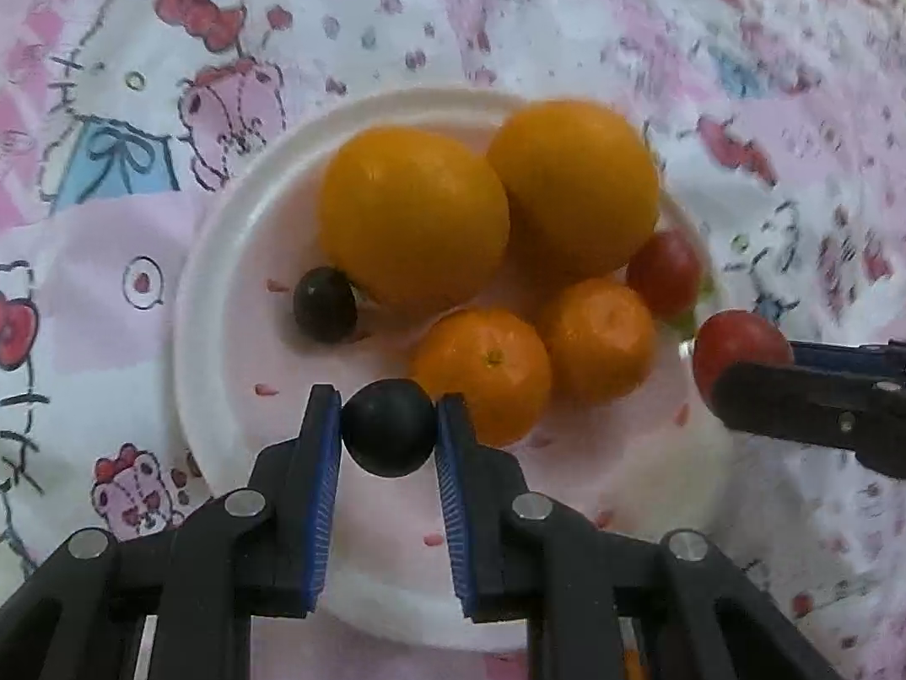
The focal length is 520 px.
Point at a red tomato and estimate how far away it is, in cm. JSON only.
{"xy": [665, 270], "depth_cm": 16.5}
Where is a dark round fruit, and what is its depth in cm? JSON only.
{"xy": [386, 427], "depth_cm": 10.9}
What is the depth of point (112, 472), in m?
0.132
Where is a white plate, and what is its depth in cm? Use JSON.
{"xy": [213, 274], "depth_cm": 15.7}
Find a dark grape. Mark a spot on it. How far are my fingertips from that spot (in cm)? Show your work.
Where the fingertips would meet: at (383, 411), depth ≈ 13.1 cm
Dark grape: at (325, 306), depth ≈ 16.1 cm
Ahead = object depth - fingertip depth = 16.1 - 13.1 = 3.0 cm
Right of the fingertips ≈ -1.8 cm
Down from the fingertips ≈ -2.5 cm
Distance = sqrt(ahead^2 + right^2 + down^2) = sqrt(3.0^2 + (-1.8)^2 + (-2.5)^2) = 4.3 cm
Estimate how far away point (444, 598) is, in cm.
12.9
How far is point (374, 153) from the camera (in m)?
0.144
